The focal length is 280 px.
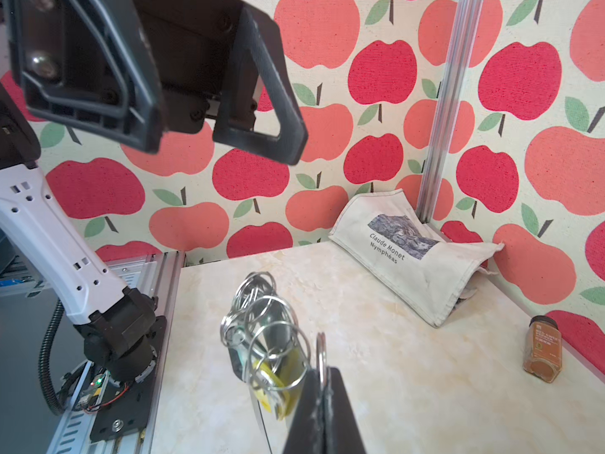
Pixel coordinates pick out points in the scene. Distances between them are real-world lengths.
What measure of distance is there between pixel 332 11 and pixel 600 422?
817 mm

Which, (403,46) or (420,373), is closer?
(420,373)

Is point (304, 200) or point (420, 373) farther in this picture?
point (304, 200)

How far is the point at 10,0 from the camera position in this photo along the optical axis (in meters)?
0.104

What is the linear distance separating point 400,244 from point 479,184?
0.271 m

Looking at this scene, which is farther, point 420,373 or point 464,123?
point 464,123

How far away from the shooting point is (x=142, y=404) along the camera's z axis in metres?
0.448

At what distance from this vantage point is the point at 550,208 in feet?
1.730

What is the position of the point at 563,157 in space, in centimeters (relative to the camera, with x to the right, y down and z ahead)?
(49.1, -12.2, 49.5)

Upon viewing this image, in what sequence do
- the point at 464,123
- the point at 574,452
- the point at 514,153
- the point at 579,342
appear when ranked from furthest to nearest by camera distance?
the point at 464,123, the point at 514,153, the point at 579,342, the point at 574,452

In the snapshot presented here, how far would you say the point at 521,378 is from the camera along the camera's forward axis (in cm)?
45.4

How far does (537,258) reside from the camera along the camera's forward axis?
1.853 ft

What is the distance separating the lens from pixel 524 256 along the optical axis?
1.953ft

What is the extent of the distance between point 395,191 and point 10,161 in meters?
0.792

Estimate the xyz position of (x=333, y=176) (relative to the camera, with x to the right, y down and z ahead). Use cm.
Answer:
(8.9, -13.1, 77.6)

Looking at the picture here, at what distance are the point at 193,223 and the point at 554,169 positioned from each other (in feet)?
2.641

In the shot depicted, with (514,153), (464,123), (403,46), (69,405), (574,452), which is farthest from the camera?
(464,123)

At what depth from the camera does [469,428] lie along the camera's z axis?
400mm

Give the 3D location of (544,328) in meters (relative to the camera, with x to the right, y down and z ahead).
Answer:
(0.433, 0.170, 0.477)

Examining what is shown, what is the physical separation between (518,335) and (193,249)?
764 mm

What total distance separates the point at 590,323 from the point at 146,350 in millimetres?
781

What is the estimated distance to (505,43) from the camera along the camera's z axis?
572 millimetres

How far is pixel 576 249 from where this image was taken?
0.493 meters
